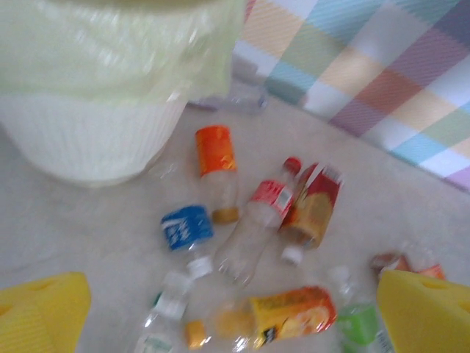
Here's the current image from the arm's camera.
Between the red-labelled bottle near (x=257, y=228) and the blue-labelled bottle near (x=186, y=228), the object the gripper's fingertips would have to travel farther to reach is the red-labelled bottle.
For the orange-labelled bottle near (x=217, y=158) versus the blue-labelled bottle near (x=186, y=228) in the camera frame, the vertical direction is up.
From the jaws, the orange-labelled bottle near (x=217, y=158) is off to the left as seen in the photo.
